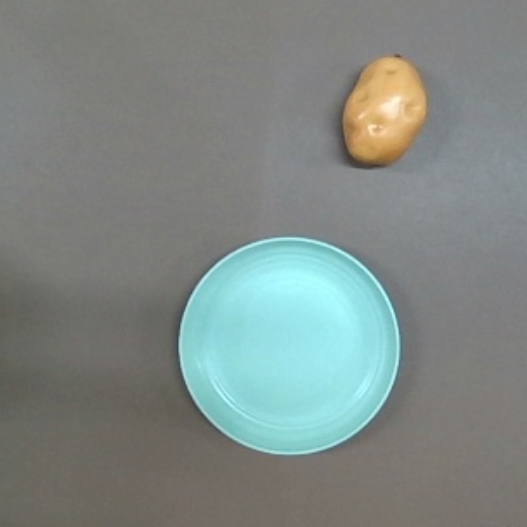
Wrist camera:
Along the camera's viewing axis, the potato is 548 mm out.
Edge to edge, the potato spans 67 mm.
